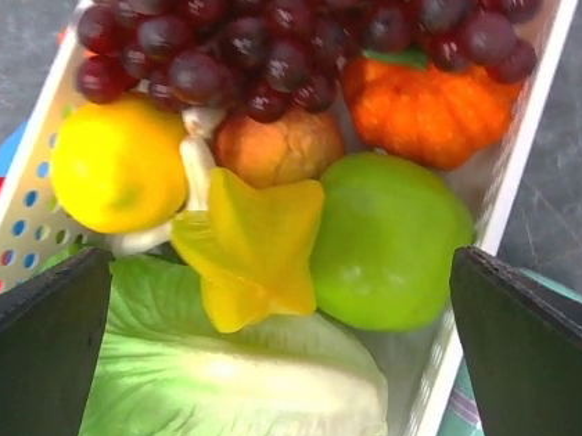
If the column index for the pale green cabbage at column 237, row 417 were accidentally copied from the lemon, would it be too large or too small, with columns numbered left to right?
Answer:
too small
Would rotating the camera to the right push the lemon further from the centre of view?
Answer:
yes
If y increases upward from the bottom of the image, is the y of the lemon minus the y of the pale green cabbage positive or negative?
Answer:
positive
